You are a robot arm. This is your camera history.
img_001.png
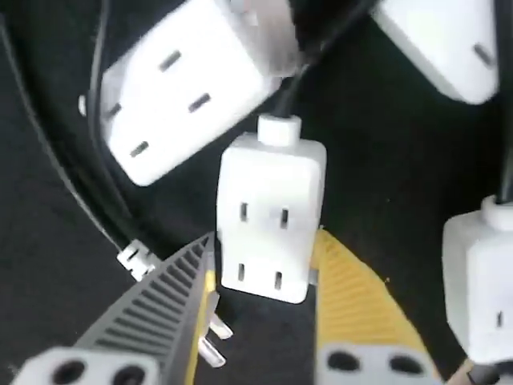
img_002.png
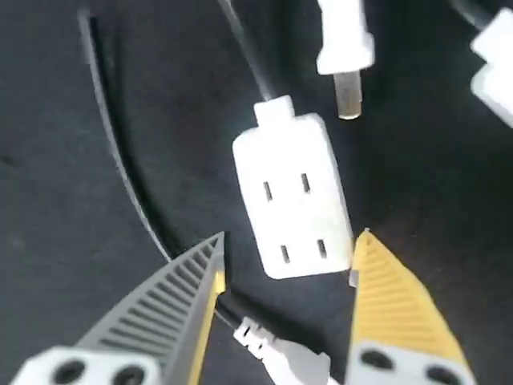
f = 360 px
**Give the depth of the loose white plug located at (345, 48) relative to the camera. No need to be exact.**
10 centimetres.

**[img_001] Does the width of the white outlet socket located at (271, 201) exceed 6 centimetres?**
No.

